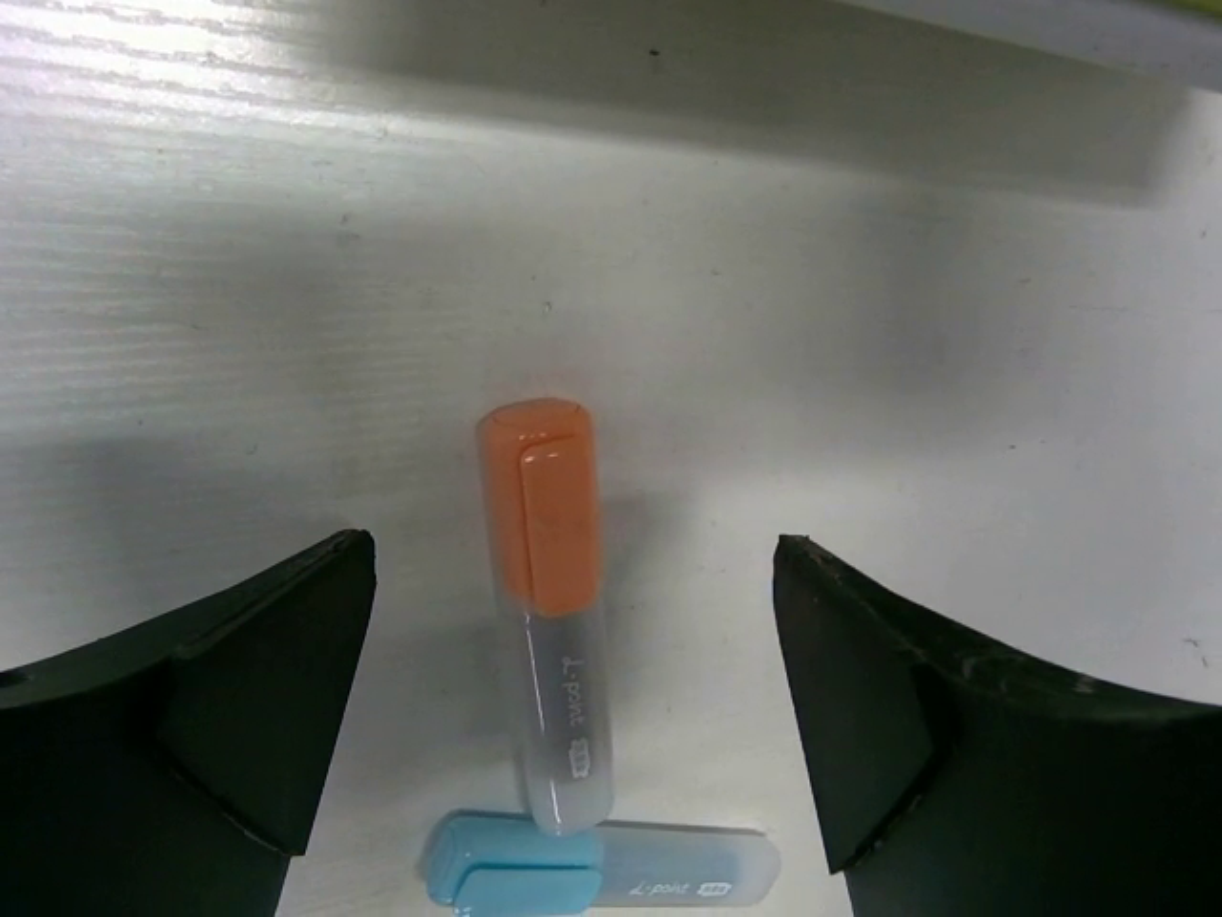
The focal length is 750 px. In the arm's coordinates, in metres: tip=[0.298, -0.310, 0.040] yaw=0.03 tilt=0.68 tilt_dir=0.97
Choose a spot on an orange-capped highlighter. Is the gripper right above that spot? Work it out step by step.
Orange-capped highlighter: pixel (547, 575)
Where the gripper would land: (551, 531)
Offset right in the picture ≈ -0.001 m
Offset up in the picture ≈ -0.010 m
Picture right, in the arm's axes = (cos(yaw), sin(yaw)) = (cos(0.03), sin(0.03)) = (1.000, 0.030)
Picture up, in the arm's axes = (-sin(yaw), cos(yaw)) = (-0.030, 1.000)
Move = offset right × picture right + offset up × picture up = -0.001 × (1.000, 0.030) + (-0.010) × (-0.030, 1.000) = (-0.001, -0.010) m
Goal = tip + move = (0.298, -0.310) + (-0.001, -0.010) = (0.297, -0.320) m
Length of the move = √((-0.001)² + (-0.010)²) = 0.010 m
Lined up (within 0.02 m)? 0.010 < 0.02, so yes
